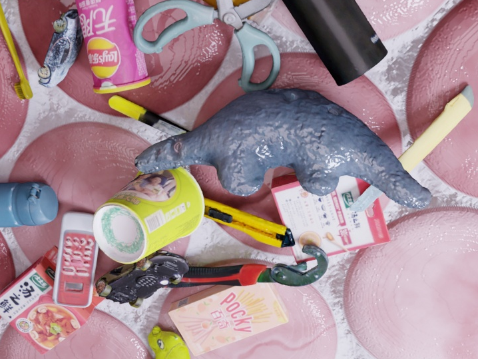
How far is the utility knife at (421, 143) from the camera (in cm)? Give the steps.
Edges: (472, 92), (359, 211)
Real size parallel to the image plane ≈ 19.8 cm
Size in pixels = √((472 − 359)² + (211 − 92)²) = 164 px
Focal length ≈ 610 px
Distance from the camera = focal length × real size / size in pixels = 610 × 19.8 / 164 = 73.6 cm
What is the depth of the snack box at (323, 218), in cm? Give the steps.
Edges: (284, 224), (379, 200)
Real size parallel to the image plane ≈ 12.7 cm
Size in pixels = √((379 − 284)² + (224 − 200)²) = 98 px
Distance from the camera = focal length × real size / size in pixels = 610 × 12.7 / 98 = 79.1 cm
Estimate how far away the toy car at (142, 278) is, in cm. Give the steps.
Edges: (107, 299), (181, 256)
Real size parallel to the image plane ≈ 11.9 cm
Size in pixels = √((181 − 107)² + (299 − 256)²) = 86 px
Distance from the camera = focal length × real size / size in pixels = 610 × 11.9 / 86 = 84.4 cm
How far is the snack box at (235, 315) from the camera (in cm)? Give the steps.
Edges: (178, 332), (278, 296)
Real size parallel to the image plane ≈ 15.3 cm
Size in pixels = √((278 − 178)² + (332 − 296)²) = 106 px
Distance from the camera = focal length × real size / size in pixels = 610 × 15.3 / 106 = 88.0 cm
